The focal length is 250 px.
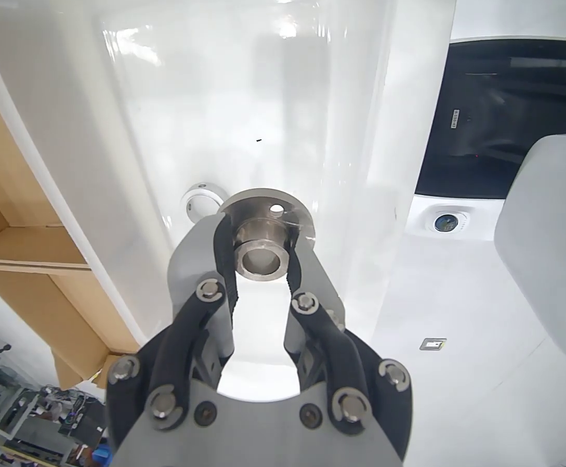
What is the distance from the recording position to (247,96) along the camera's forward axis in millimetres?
195

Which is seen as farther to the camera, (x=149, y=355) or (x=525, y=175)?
(x=525, y=175)

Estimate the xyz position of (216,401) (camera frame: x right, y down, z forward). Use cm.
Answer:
(-1.7, 4.2, 5.9)

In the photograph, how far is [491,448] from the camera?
2.883 metres

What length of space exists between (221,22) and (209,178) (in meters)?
0.120

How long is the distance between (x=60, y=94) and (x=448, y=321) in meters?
2.109

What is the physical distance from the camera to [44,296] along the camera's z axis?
340mm

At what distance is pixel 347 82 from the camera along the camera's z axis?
0.187 metres

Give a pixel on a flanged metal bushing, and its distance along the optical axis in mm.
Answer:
(266, 205), 123 mm

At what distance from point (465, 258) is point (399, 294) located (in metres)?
0.419

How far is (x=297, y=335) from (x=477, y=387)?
123.92 inches

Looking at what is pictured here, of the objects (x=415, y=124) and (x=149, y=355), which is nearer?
(x=149, y=355)

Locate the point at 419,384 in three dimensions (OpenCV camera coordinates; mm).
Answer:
(1252, 1383, 2287)

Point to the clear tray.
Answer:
(53, 191)

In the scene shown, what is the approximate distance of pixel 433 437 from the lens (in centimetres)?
282.4

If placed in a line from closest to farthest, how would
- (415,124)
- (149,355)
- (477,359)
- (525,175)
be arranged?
(149,355) < (415,124) < (525,175) < (477,359)

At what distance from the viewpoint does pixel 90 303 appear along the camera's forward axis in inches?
14.69

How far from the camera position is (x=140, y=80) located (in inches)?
7.43

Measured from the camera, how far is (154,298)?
0.878 feet
